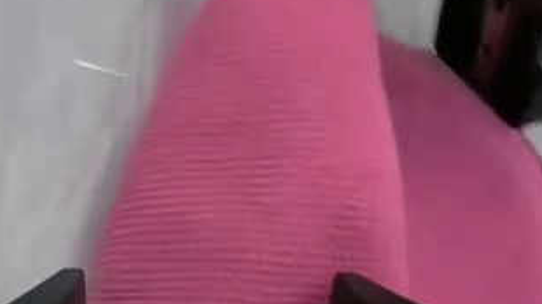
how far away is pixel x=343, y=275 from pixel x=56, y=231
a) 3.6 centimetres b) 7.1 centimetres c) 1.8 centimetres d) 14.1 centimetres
b) 7.1 centimetres
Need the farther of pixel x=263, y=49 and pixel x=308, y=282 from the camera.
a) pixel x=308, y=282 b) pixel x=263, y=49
b) pixel x=263, y=49
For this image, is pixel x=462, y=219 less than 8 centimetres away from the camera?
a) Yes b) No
b) No
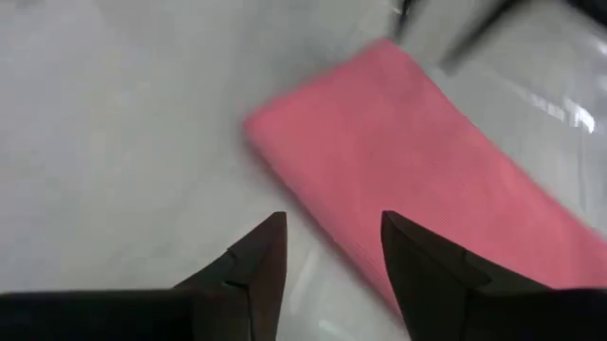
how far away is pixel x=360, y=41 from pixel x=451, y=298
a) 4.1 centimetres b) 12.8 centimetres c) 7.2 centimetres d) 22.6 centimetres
d) 22.6 centimetres
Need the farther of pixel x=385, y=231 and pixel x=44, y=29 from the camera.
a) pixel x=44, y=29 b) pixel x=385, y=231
a) pixel x=44, y=29
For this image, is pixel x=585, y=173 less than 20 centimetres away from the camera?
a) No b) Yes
a) No
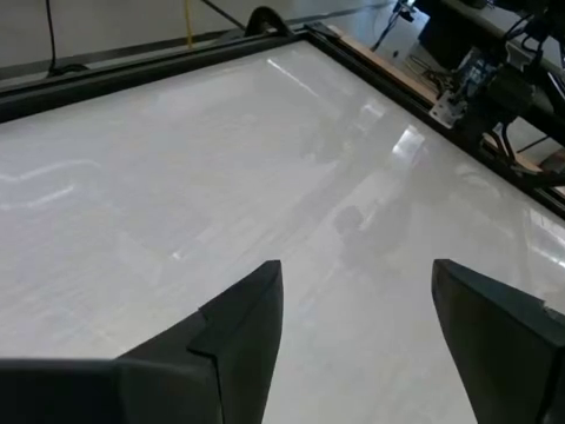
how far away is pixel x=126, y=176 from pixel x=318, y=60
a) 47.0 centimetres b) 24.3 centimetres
a) 47.0 centimetres
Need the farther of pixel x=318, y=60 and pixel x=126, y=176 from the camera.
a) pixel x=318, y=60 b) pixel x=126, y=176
a) pixel x=318, y=60
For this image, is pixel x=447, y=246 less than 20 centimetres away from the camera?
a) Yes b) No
b) No
